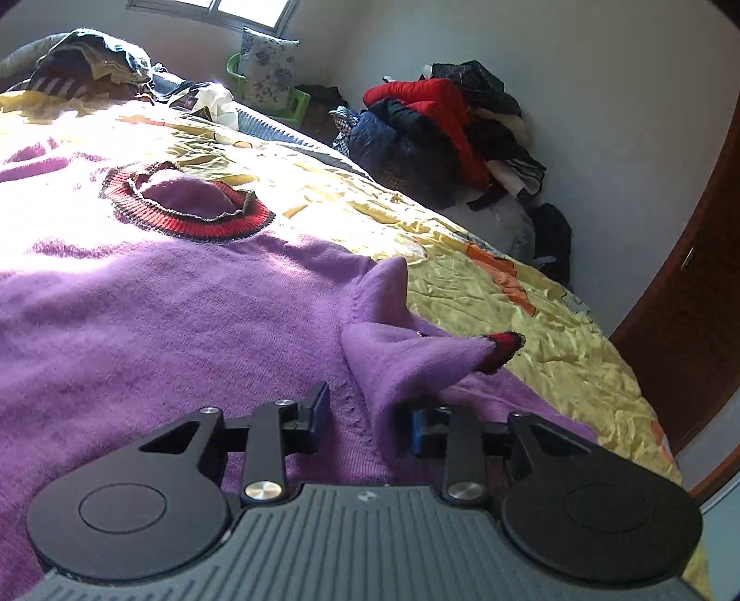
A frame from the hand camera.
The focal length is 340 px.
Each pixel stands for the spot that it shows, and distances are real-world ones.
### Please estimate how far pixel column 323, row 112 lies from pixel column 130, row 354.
237.3 cm

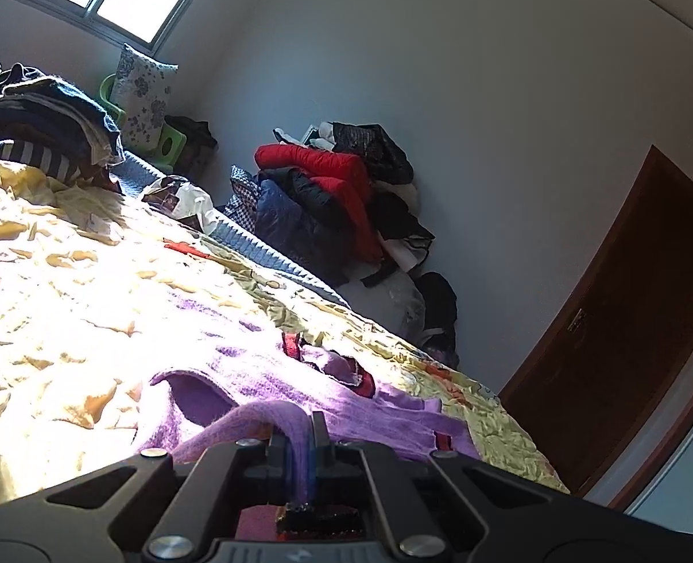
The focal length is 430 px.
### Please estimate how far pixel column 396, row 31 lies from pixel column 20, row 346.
266.8 cm

